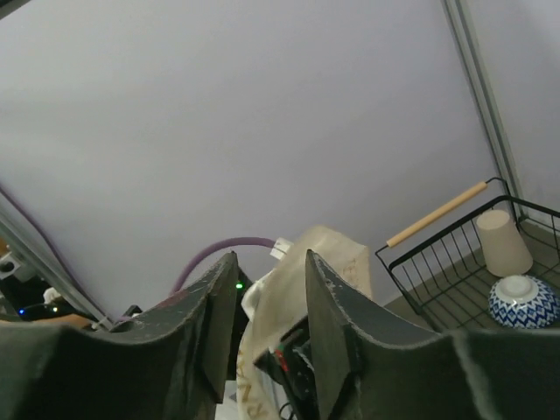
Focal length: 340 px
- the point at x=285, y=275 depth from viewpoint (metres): 0.262
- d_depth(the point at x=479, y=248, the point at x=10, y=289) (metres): 0.146
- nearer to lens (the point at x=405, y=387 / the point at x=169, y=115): point at x=405, y=387
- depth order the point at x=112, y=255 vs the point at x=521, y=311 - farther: point at x=112, y=255
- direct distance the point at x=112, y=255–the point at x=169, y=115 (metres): 0.337
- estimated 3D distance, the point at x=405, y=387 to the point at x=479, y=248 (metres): 0.911
